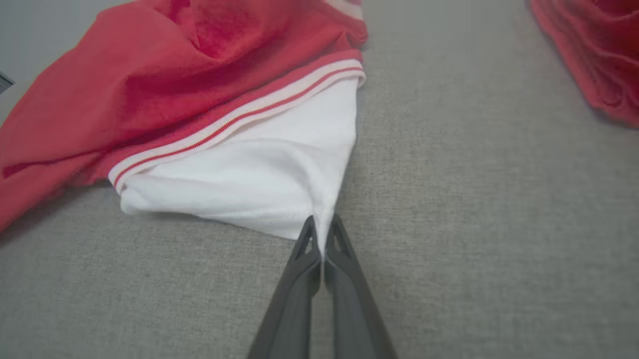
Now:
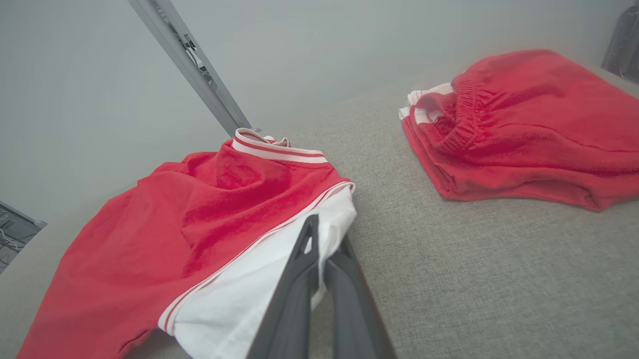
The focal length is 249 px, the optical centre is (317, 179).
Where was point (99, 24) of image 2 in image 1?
out of view
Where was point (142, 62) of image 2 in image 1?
out of view
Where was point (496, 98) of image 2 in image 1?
out of view
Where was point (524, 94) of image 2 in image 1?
out of view
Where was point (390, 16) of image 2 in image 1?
out of view
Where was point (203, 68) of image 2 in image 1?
out of view
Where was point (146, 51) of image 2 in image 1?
out of view
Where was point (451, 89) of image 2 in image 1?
out of view
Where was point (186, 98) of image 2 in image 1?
out of view
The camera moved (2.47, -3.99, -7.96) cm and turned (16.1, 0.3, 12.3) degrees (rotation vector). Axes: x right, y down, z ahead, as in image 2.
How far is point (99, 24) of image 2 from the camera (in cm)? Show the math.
In image 1: out of view, so can't triangulate
Estimated depth ≈ 51.1 cm
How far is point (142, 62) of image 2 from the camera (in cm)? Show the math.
In image 1: out of view, so can't triangulate
Estimated depth ≈ 57.5 cm
